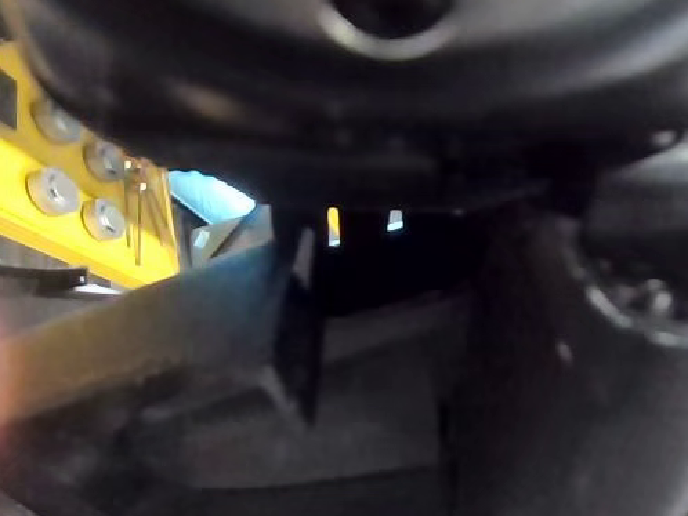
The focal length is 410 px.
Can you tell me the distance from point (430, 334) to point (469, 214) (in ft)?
0.069

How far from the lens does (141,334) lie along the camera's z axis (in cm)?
7.3

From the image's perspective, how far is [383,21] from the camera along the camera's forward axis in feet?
0.152

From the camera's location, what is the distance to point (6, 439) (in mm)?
71

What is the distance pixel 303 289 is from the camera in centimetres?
7.4

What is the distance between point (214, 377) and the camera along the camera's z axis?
0.213 feet

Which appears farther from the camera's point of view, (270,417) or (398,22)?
(270,417)

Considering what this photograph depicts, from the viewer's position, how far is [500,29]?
0.143 ft

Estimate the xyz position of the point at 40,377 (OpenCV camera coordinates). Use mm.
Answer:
(-49, 20, 73)

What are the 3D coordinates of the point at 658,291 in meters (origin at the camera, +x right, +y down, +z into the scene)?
(0.037, 0.004, 0.044)

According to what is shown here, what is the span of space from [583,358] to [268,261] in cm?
5.3

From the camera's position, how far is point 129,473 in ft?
0.245

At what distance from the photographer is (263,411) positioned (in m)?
0.068

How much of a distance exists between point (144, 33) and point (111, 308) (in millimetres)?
50

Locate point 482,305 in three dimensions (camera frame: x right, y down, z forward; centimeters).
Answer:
(2.2, 0.8, 6.3)

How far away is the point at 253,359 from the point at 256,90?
0.037 metres

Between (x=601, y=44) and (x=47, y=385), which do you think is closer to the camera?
(x=601, y=44)

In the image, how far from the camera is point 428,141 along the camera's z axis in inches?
2.05

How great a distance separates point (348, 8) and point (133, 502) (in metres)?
0.086

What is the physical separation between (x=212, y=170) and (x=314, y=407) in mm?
42

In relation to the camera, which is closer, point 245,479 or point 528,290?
point 528,290
